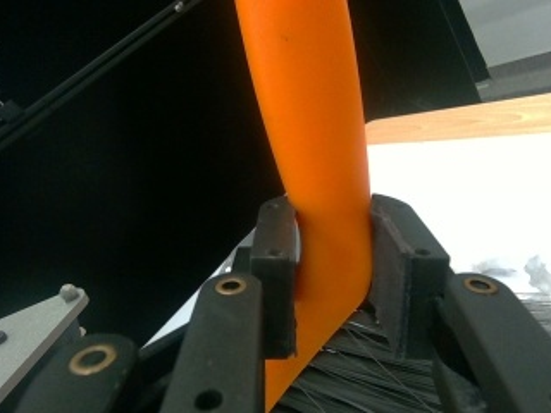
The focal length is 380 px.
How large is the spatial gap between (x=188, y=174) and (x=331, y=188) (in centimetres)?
104.4

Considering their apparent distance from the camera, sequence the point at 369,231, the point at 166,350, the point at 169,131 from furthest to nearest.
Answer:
1. the point at 169,131
2. the point at 369,231
3. the point at 166,350

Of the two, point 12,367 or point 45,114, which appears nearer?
point 12,367

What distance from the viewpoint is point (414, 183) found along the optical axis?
409 millimetres

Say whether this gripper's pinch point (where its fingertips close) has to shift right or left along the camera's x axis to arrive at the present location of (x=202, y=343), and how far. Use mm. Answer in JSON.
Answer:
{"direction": "left", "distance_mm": 27}

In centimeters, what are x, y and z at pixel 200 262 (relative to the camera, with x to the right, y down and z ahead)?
(-22.3, 16.9, 114.7)

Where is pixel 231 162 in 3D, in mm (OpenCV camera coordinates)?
(-131, -134, 1149)

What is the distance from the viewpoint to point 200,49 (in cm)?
107.8

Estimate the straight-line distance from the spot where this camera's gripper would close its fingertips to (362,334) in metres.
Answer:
0.22

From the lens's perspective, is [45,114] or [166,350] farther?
[45,114]

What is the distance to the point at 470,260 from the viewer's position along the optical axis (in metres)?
0.28

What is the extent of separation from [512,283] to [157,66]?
1.03 metres

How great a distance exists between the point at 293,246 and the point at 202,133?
106.8 centimetres

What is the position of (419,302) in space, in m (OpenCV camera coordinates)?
(0.030, 0.020, 0.075)

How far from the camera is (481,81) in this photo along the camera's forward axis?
5.296ft

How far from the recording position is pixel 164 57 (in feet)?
3.43

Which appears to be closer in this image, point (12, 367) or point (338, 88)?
point (338, 88)

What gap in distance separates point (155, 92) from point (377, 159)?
0.76m

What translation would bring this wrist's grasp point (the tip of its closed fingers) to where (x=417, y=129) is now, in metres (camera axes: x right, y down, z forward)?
(0.189, -0.117, 0.415)

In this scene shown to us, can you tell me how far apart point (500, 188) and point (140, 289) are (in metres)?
0.99

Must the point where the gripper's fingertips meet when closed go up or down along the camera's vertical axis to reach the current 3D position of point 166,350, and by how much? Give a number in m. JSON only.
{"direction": "down", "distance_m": 0.020}

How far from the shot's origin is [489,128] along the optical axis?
422 mm

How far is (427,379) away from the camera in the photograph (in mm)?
241

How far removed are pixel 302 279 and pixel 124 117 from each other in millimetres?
1037

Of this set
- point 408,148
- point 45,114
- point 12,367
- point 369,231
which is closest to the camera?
point 369,231

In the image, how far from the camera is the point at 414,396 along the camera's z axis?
0.783ft

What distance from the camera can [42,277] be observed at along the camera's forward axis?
980mm
